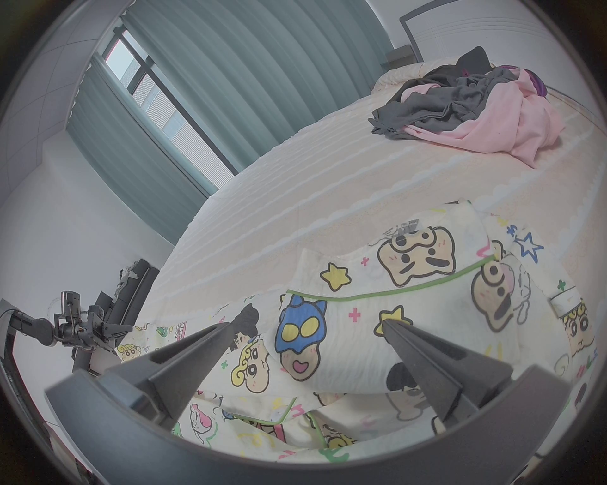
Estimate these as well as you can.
| range to the surface at column 343, row 162 (centimetres) | 29 |
| the surface at column 345, row 298 z-depth (centimetres) | 11 |
| the surface at column 290, row 112 depth (centimetres) | 110 |
| closest between the surface at column 413, row 228 and the surface at column 273, row 230 | surface at column 413, row 228 |
| camera range to the surface at column 398, row 174 (centimetres) | 19 |
